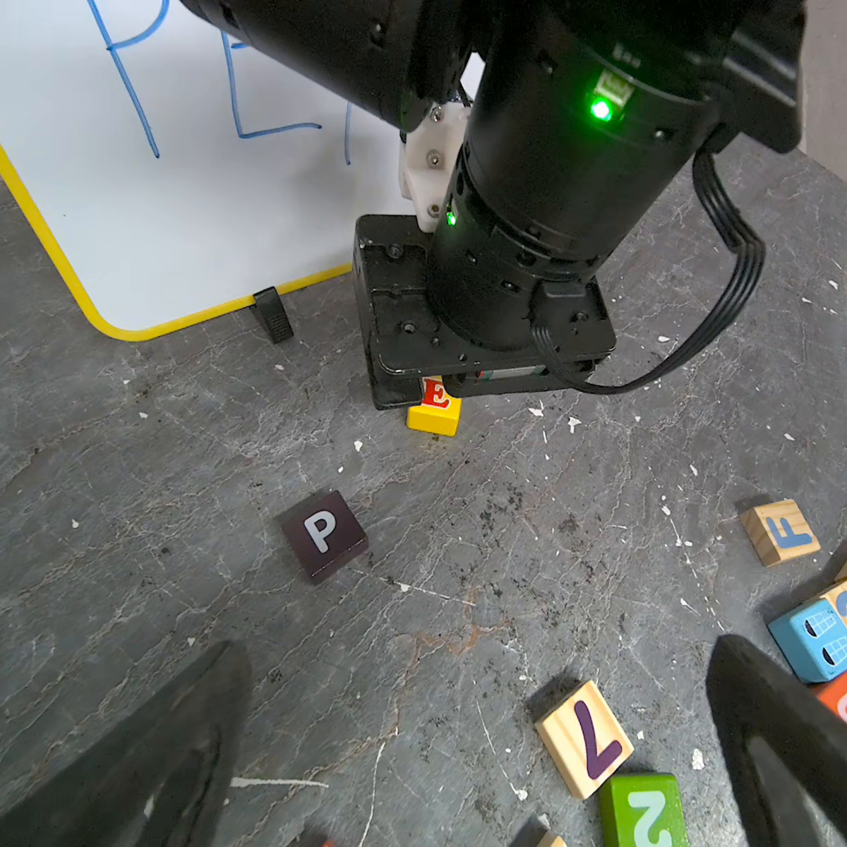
A mislabeled point sits on the yellow block seen at [435, 416] although it was supposed to mark the plain wooden block seen at [774, 524]. Is the mistake an offset to the right or left? -> left
Where, left or right, would the whiteboard seen at [181, 216] be in a top-bottom flipped copy of the picture? -> left
Which sideways error, left or right from the camera's view, does the gripper have when the plain wooden block seen at [774, 524] is the reference? -> left
